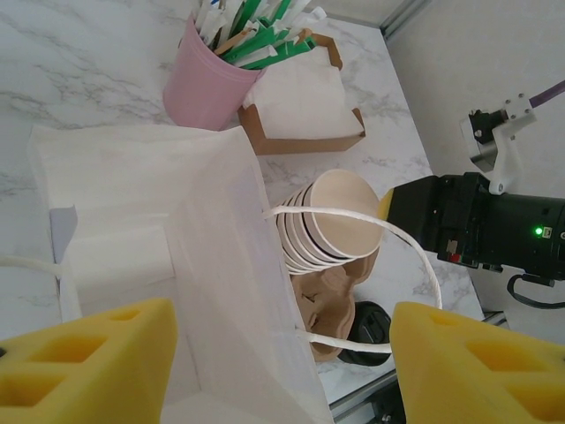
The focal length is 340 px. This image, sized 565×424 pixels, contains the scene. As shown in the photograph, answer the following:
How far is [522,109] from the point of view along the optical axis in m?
0.25

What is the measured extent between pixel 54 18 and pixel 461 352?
592 millimetres

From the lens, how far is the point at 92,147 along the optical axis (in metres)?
0.19

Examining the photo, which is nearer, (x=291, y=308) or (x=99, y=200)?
(x=291, y=308)

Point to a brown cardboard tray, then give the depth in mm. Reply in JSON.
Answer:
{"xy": [301, 142], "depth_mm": 549}

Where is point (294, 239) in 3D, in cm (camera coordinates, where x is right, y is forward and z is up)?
(1.3, 34.1, -2.8)

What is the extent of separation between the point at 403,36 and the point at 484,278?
61.2cm

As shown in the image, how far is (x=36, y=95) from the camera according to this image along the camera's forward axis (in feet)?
1.37

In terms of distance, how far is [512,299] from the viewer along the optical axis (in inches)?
28.38

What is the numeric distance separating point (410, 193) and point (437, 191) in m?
0.02

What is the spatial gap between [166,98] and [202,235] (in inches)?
10.30

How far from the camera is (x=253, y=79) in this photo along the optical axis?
407 mm

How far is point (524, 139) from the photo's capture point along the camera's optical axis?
657 mm

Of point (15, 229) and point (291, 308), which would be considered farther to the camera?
point (15, 229)

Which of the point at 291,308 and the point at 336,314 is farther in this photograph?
the point at 336,314

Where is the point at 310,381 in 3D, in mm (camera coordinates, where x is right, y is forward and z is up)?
(18, 206, -102)

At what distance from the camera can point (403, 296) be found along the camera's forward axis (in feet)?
2.01

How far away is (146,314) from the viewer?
7.9 centimetres
